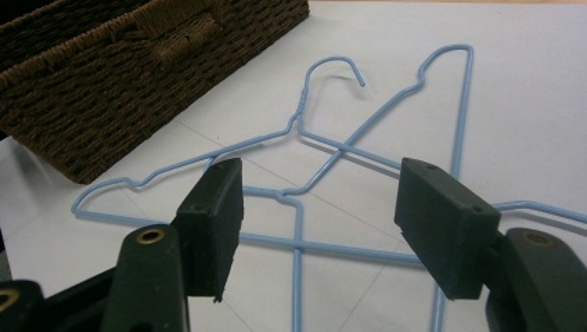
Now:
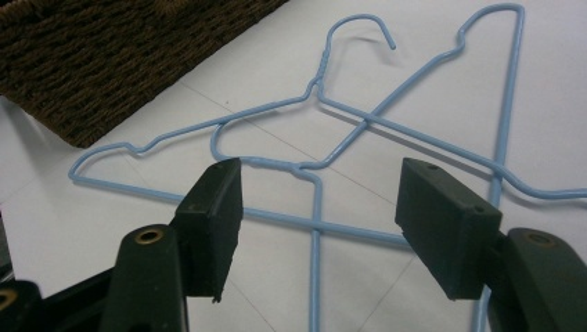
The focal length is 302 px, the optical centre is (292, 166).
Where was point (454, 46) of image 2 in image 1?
[416, 81]
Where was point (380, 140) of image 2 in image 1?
[353, 166]
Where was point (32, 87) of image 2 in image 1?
[41, 131]
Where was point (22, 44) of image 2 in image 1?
[35, 95]
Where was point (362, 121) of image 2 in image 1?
[337, 150]
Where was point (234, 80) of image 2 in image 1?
[224, 117]
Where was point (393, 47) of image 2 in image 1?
[363, 84]
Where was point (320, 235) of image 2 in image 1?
[301, 253]
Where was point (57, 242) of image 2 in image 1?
[60, 273]
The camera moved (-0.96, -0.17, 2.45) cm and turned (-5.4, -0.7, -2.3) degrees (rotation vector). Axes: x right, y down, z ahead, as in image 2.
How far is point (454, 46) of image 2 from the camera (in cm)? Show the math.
Same point in image 1: (416, 81)
Lens distortion: small
Corrected for the turn = (416, 81) rotated by (5.4, 0.7, 2.3) degrees = (428, 54)
Disparity in x = 428 - 454 = -26 px
Pixels from centre = 428 - 292 = 136 px
Depth = (focal length × move right - pixels from centre × move ahead) / disparity = (302 × (-0.96) - 136 × 2.45) / (-26) = (-289.92 - 333.2) / (-26) = -623.12 / (-26) = 24.0 cm
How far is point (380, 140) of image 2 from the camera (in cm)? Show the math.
Same point in image 1: (353, 166)
Lens distortion: small
Corrected for the turn = (353, 166) rotated by (5.4, 0.7, 2.3) degrees = (358, 140)
Disparity in x = 358 - 380 = -22 px
Pixels from centre = 358 - 292 = 66 px
Depth = (focal length × move right - pixels from centre × move ahead) / disparity = (302 × (-0.96) - 66 × 2.45) / (-22) = (-289.92 - 161.7) / (-22) = -451.62 / (-22) = 20.5 cm
